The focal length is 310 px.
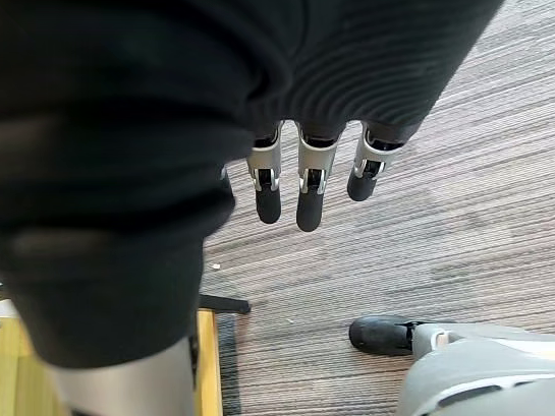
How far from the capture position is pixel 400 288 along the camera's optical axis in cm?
53.1

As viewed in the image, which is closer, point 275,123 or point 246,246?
point 275,123

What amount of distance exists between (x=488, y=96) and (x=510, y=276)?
333 mm

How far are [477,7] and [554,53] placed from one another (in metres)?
0.73

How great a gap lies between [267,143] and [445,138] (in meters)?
0.58

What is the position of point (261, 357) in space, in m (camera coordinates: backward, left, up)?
(-0.587, 0.033, -0.294)

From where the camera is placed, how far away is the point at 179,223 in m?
0.05

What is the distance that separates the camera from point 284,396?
54.9cm

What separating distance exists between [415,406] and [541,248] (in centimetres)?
49.8

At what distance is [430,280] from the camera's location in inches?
20.32

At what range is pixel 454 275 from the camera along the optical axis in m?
0.50

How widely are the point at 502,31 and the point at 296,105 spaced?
757 mm

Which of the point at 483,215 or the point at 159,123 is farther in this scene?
the point at 483,215

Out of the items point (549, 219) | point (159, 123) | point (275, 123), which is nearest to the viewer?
point (159, 123)

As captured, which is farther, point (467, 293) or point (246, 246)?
point (246, 246)

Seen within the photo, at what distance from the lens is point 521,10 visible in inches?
23.78

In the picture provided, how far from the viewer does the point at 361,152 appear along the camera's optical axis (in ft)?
0.46

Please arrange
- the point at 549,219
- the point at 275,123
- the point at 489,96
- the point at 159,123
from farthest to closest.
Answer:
1. the point at 489,96
2. the point at 549,219
3. the point at 275,123
4. the point at 159,123

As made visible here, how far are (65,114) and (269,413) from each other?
646 millimetres

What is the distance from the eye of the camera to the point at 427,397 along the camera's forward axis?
12.4 centimetres

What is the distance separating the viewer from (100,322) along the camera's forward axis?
1.91 inches

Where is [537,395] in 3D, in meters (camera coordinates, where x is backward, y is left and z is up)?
(-0.093, -0.085, -0.061)

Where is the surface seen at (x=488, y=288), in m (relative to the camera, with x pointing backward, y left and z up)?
(-0.480, -0.341, -0.130)
